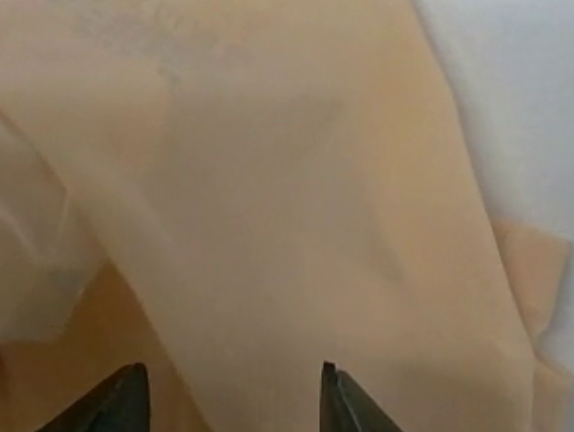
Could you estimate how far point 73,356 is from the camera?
0.177 metres

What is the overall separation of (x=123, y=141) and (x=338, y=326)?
6.2 cm

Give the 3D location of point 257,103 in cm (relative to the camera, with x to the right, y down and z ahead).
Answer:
(-0.6, -2.4, 16.8)

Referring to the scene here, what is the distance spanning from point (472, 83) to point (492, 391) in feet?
0.220

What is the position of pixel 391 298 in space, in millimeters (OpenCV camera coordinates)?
(22, 18, 168)

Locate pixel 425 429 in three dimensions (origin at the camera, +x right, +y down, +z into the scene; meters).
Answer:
(0.029, 0.046, 0.164)

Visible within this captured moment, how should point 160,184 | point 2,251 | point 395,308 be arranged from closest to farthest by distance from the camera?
point 2,251 → point 160,184 → point 395,308

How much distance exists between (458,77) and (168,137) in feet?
0.225

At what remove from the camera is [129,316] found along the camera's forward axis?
17.0cm

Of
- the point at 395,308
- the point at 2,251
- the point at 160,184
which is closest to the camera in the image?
the point at 2,251

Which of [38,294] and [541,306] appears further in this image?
[541,306]

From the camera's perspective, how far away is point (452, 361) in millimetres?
164

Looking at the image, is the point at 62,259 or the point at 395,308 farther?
the point at 395,308

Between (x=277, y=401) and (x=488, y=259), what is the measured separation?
0.056m

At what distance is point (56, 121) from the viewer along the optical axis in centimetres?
12.2

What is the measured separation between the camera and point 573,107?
0.172 metres

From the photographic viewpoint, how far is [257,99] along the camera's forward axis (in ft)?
0.551

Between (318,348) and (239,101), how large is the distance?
54mm

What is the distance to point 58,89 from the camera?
0.125 metres

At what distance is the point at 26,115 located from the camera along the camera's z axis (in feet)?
0.384

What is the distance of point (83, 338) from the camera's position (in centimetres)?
17.5

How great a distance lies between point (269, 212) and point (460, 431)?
0.062 meters

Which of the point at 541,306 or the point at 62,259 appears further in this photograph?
the point at 541,306
